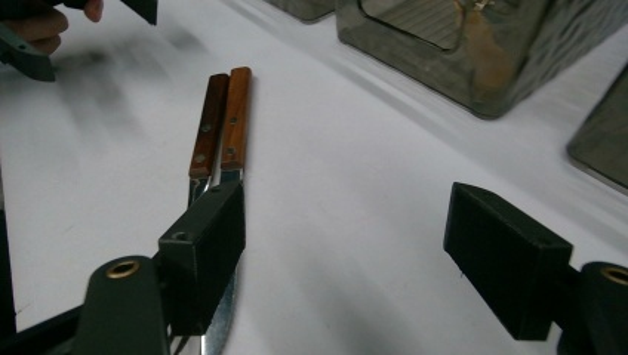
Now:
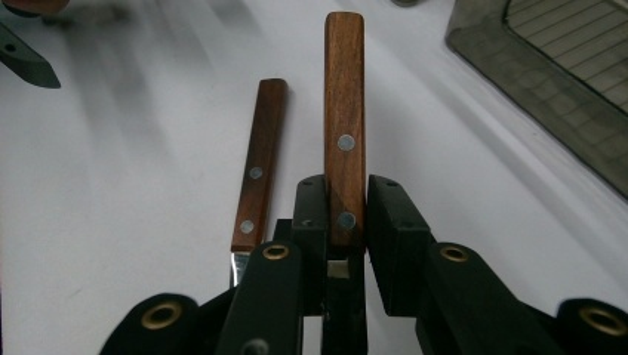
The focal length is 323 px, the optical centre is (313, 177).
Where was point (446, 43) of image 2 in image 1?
[339, 40]
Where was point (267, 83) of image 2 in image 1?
[214, 77]
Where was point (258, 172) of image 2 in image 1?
[208, 127]
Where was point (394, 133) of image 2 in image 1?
[305, 96]
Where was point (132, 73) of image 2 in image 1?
[109, 90]
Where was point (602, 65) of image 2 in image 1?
[444, 38]
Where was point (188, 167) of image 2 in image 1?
[155, 139]
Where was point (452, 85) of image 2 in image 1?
[345, 62]
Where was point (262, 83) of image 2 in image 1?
[211, 77]
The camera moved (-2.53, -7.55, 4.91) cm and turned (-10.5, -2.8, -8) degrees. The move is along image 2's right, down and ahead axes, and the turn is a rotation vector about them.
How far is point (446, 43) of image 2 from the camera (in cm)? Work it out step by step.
In image 1: (339, 40)
Lens distortion: small
Without the rotation = (339, 40) rotated by (10.5, 2.8, 8) degrees = (384, -31)
Parallax in y = -31 - 43 = -74 px
Pixels from centre = -31 - 177 = -208 px
Depth = (focal length * move down - pixels from centre * move ahead) / parallax = (323 * (-7.55) - (-208) * 4.91) / (-74) = (-2438.65 - (-1021.28)) / (-74) = -1417.37 / (-74) = 19.2 cm
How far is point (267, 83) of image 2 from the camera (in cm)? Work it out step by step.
In image 1: (214, 77)
Lens distortion: small
Without the rotation = (214, 77) rotated by (10.5, 2.8, 8) degrees = (244, -4)
Parallax in y = -4 - 83 = -87 px
Pixels from centre = -4 - 177 = -181 px
Depth = (focal length * move down - pixels from centre * move ahead) / parallax = (323 * (-7.55) - (-181) * 4.91) / (-87) = (-2438.65 - (-888.71)) / (-87) = -1549.94 / (-87) = 17.8 cm
